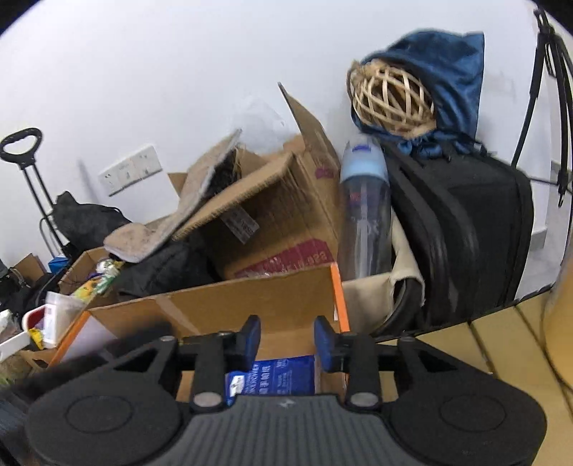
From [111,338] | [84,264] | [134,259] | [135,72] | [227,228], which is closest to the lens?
[111,338]

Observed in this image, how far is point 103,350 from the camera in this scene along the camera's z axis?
27.7 cm

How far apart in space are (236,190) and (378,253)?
0.619 feet

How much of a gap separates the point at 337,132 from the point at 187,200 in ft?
1.522

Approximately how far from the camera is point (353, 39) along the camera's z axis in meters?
0.502

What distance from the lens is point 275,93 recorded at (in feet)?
1.967

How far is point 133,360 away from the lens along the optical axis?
0.073m

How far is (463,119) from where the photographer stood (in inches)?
15.94

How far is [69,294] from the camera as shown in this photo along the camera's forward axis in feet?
1.403

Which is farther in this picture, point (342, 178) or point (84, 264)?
point (84, 264)

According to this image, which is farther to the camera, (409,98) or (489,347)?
(409,98)

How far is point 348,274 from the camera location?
1.038ft

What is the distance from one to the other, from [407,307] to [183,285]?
0.239m

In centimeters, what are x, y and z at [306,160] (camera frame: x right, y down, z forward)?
(2.5, -13.5, 34.9)

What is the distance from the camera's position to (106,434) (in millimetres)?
36

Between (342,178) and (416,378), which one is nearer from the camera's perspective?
(416,378)

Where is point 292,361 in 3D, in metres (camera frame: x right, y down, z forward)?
(0.004, 0.082, 0.205)

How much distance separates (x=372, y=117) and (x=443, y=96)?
6.63 inches

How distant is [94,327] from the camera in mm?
281

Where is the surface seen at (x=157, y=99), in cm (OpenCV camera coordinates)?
(-37.6, -46.0, 60.4)

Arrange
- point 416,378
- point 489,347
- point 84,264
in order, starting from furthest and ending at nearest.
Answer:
point 84,264 > point 489,347 > point 416,378

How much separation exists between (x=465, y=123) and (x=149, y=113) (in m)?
0.820

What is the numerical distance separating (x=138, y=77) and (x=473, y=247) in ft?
2.875
